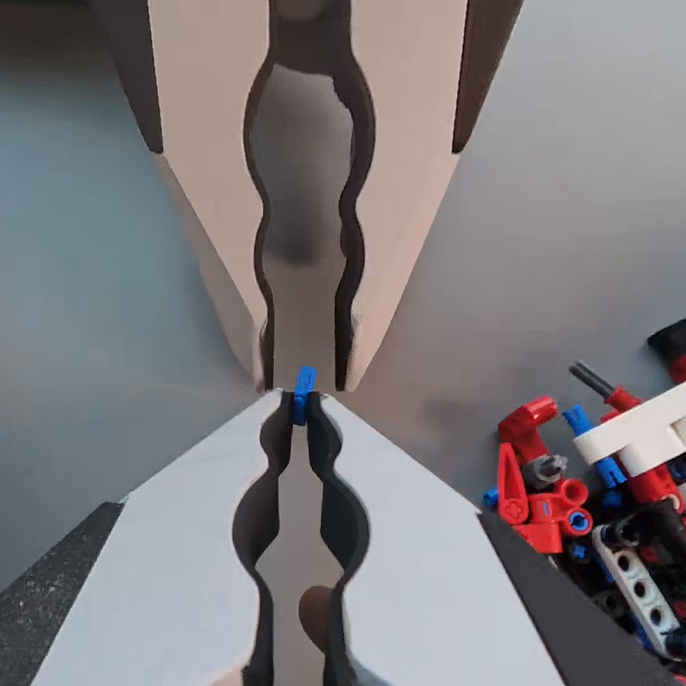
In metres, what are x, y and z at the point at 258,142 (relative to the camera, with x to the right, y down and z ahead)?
(-0.032, -0.067, 0.229)

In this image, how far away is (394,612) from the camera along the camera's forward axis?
0.072 meters

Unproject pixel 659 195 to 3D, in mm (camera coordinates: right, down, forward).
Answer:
(115, -49, 240)

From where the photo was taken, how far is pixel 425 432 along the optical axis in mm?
190

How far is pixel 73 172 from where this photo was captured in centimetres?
21.4

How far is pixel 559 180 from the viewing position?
238 mm

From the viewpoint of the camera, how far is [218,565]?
0.257 feet

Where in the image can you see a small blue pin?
(302,394)

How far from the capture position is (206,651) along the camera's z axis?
6.5 cm

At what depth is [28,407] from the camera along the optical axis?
0.177 meters

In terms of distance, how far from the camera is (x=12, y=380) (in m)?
0.180

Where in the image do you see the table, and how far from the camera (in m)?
(670, 89), 0.262 m
